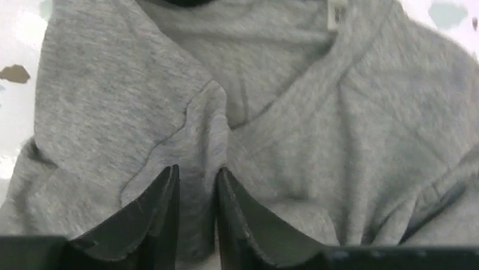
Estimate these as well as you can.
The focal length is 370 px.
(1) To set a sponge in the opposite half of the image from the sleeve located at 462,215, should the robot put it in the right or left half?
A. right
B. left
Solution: B
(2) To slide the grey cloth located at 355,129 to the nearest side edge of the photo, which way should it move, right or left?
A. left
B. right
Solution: B
